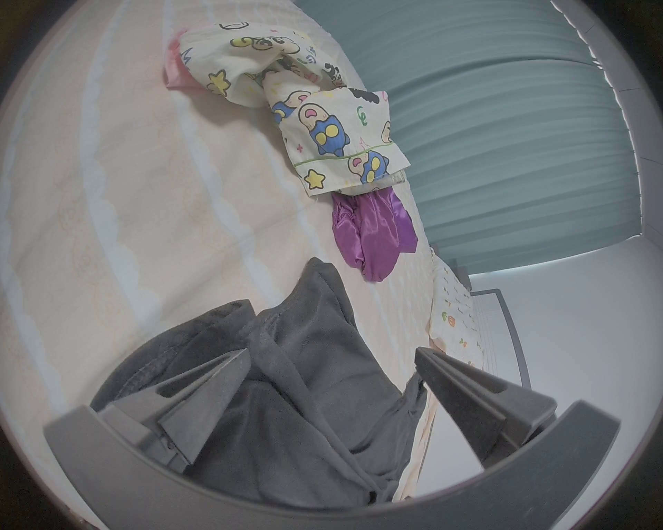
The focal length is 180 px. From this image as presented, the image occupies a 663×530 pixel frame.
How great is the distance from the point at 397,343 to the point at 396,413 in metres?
0.141

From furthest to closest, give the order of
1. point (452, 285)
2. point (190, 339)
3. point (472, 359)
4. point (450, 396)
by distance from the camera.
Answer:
point (452, 285), point (472, 359), point (190, 339), point (450, 396)

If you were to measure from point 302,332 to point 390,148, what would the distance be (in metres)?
0.228

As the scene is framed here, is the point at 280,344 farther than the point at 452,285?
No

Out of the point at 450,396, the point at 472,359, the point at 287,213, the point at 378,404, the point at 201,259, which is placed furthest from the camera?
the point at 472,359

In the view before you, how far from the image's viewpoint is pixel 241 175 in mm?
132

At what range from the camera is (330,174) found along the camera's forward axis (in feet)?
0.604

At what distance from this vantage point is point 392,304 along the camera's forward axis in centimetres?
34.8

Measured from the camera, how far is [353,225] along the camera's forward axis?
0.737ft

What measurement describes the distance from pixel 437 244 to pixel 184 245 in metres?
1.675

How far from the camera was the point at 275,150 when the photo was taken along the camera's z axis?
16.7 centimetres

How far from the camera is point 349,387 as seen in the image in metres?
0.186

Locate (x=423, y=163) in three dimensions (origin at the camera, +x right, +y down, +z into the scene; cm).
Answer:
(69.4, -76.2, 113.9)

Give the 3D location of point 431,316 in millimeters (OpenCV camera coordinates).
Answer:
(405, 207, 645)

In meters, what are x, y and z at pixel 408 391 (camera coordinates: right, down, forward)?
(0.185, 0.298, 0.349)

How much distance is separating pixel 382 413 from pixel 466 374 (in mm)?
256

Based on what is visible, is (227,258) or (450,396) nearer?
(450,396)

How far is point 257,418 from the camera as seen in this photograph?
0.321ft

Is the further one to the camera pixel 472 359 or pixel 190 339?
pixel 472 359

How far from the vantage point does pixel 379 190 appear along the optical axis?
0.813ft

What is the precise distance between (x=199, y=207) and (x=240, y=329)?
0.281 ft

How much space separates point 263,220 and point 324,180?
84 mm

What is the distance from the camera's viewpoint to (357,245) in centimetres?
22.7
